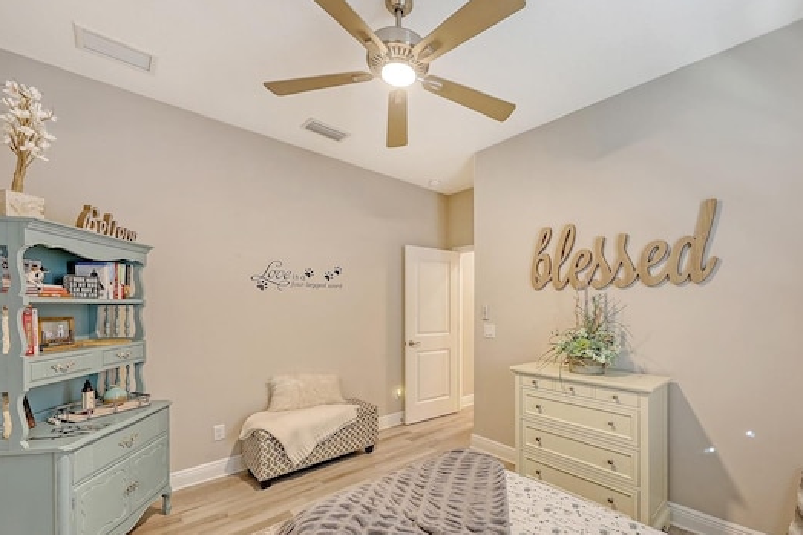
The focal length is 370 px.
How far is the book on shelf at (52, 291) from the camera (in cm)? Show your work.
Endpoints: (38, 292), (70, 293)
Physical size: about 16.6 cm
Size in pixels = sqrt((70 - 38)^2 + (293 - 292)^2) = 32 px
Distance from the camera = focal length * physical size / size in pixels = 370 * 16.6 / 32 = 191.9 cm
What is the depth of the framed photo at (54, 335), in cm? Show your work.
Endpoints: (39, 333), (74, 333)
Physical size: about 19.4 cm
Size in pixels = 74 - 39 = 35 px
Distance from the camera = focal length * physical size / size in pixels = 370 * 19.4 / 35 = 205.1 cm
